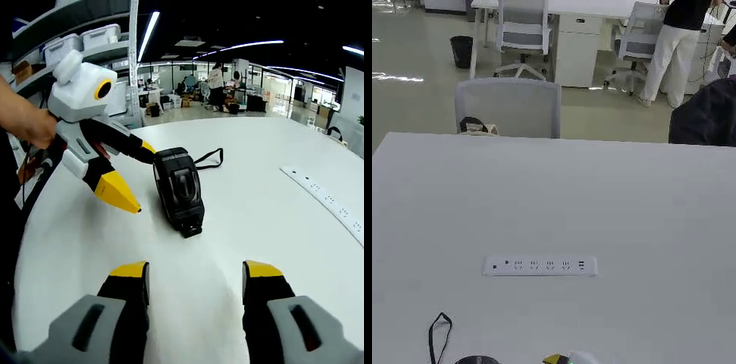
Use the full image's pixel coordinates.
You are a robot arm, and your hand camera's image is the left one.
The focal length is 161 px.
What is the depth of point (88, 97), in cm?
12.3
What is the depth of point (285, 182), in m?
0.283
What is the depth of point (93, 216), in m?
0.210
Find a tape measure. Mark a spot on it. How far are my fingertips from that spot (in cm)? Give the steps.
Where the fingertips would meet: pixel (201, 260), depth ≈ 12.5 cm
Tape measure: pixel (180, 190), depth ≈ 17.1 cm
Ahead = object depth − fingertip depth = 17.1 − 12.5 = 4.6 cm
Right of the fingertips ≈ -2.2 cm
Down from the fingertips ≈ -5.8 cm
Total distance = √(ahead² + right² + down²) = √(4.6² + (-2.2)² + (-5.8)²) = 7.7 cm
